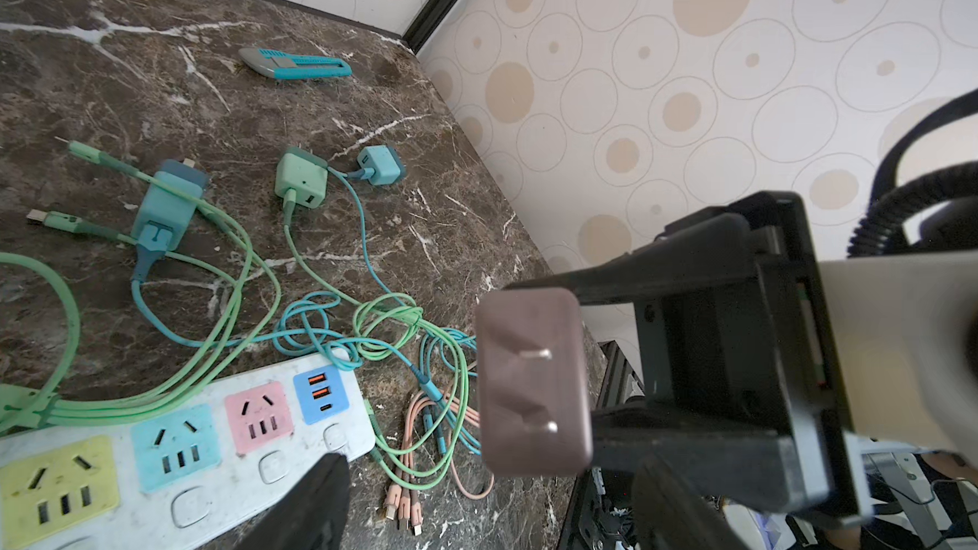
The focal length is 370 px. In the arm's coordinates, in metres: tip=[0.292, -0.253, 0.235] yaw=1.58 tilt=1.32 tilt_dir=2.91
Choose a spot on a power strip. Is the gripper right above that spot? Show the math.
Power strip: pixel (88, 505)
Spot straight below the gripper: (486, 475)
Error right in the picture ~ -0.068 m
Error up in the picture ~ 0.015 m (measured parallel to the ground, though from here the point appears below the landing spot)
Picture right, in the arm's axes = (cos(yaw), sin(yaw)) = (cos(1.58), sin(1.58)) = (-0.009, 1.000)
Picture up, in the arm's axes = (-sin(yaw), cos(yaw)) = (-1.000, -0.009)
Move = error right * picture right + error up * picture up = -0.068 * (-0.009, 1.000) + 0.015 * (-1.000, -0.009) = (-0.014, -0.068) m
Target = tip + move = (0.292, -0.253) + (-0.014, -0.068) = (0.278, -0.321) m
Length of the move = sqrt((-0.014)**2 + (-0.068)**2) = 0.069 m
Lined up (within 0.02 m)? 0.069 >= 0.02, so no
